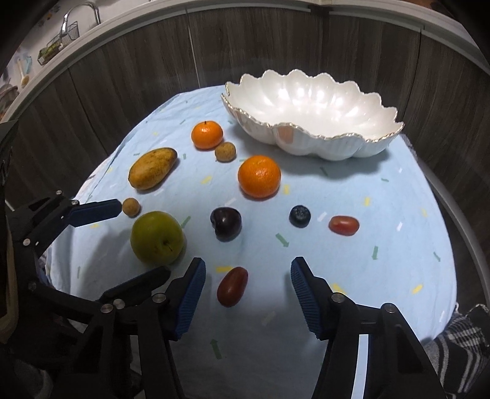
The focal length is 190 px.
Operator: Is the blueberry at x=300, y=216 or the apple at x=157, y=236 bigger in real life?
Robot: The apple
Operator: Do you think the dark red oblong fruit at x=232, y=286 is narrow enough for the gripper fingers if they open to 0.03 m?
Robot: Yes
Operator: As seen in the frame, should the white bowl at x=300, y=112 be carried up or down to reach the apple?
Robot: Down
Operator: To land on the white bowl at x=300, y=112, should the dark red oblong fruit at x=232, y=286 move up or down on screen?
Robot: Up
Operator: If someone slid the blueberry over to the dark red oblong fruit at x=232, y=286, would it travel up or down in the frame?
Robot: Down
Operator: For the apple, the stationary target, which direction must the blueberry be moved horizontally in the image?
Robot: Left
